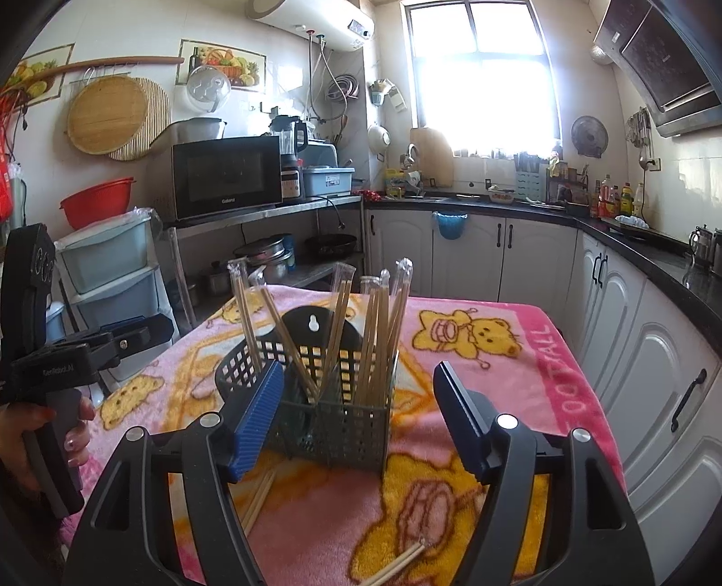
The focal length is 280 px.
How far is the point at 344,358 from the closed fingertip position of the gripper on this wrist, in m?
0.159

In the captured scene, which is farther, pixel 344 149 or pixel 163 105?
pixel 344 149

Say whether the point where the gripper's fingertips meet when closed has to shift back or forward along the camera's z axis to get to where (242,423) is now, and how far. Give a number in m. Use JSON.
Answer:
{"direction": "back", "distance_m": 0.054}

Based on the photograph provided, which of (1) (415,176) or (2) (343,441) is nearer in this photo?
(2) (343,441)

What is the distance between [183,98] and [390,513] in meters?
1.537

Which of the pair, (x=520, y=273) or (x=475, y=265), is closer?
(x=520, y=273)

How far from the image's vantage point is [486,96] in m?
1.504

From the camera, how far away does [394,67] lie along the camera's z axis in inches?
64.64

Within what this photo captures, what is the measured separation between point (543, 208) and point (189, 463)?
1689 mm

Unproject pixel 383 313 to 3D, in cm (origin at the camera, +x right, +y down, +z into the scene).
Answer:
(2.4, 1.5, 26.1)

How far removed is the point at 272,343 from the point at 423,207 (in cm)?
136.5

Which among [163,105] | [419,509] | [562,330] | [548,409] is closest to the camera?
[419,509]

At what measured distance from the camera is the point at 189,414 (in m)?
0.327

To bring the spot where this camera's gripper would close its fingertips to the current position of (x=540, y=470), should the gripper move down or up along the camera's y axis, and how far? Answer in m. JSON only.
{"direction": "down", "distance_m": 0.018}

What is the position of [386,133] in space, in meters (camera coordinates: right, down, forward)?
(0.201, -1.179, 1.741)

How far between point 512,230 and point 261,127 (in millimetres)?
1482

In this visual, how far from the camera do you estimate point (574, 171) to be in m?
1.257

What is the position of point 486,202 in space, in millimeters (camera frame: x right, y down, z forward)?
(762, -562, 1452)

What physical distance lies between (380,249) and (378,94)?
1.192 m

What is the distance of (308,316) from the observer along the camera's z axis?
0.279 meters

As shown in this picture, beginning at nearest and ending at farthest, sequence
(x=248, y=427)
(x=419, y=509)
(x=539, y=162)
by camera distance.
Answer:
(x=248, y=427) → (x=419, y=509) → (x=539, y=162)

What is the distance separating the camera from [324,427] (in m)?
0.235

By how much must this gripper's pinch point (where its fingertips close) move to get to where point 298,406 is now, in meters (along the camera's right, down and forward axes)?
(-0.054, 0.063, 0.102)

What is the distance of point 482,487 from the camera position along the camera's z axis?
215 mm

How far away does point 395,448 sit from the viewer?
0.283m

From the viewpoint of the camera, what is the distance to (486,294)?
4.768ft

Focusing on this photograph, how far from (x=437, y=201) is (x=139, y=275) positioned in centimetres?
143.3
